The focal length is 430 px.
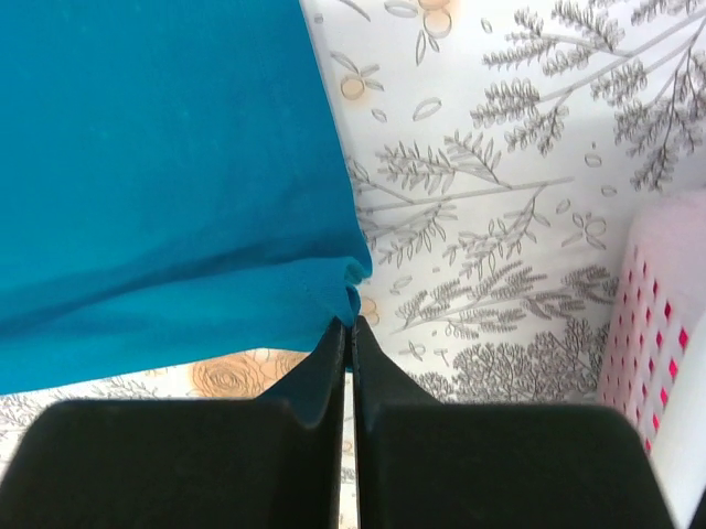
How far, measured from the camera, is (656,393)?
13.1cm

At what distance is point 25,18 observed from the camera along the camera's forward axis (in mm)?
156

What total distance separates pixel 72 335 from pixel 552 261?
0.754 feet

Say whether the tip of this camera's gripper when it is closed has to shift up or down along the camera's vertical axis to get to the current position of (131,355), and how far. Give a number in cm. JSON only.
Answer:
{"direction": "down", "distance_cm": 2.4}

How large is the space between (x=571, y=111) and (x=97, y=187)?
0.194 meters

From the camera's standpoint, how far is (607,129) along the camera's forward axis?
16.4 centimetres

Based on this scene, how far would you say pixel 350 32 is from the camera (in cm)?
15.4

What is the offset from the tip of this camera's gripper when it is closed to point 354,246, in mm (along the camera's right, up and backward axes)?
(2, 29, -38)

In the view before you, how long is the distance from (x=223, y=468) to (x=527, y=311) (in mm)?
195

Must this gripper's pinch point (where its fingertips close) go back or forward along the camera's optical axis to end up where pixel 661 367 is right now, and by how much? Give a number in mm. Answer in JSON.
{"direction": "back", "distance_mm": 21}

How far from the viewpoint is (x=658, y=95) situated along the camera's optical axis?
15.7 centimetres

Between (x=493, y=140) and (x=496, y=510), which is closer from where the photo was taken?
(x=496, y=510)

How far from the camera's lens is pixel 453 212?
18.3 centimetres

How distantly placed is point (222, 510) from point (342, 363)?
7.2 centimetres

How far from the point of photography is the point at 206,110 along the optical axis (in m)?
0.167

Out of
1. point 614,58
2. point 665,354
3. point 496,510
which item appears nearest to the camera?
point 496,510

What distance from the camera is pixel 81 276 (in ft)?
0.661

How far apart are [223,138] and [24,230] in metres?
0.105

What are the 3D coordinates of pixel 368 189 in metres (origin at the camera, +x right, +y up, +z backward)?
(0.007, 0.033, -0.181)

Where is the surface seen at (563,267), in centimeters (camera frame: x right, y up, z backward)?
(9.3, 0.1, -19.2)

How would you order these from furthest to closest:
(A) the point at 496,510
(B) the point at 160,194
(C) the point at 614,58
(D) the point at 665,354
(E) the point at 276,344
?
(E) the point at 276,344, (B) the point at 160,194, (C) the point at 614,58, (D) the point at 665,354, (A) the point at 496,510

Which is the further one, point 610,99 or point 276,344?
point 276,344

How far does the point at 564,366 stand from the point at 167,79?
0.724ft

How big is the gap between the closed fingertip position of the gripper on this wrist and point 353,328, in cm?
1.9

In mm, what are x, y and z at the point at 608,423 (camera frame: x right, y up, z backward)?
(20, -12, -34)

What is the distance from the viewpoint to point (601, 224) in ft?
0.595

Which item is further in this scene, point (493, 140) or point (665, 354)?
point (493, 140)
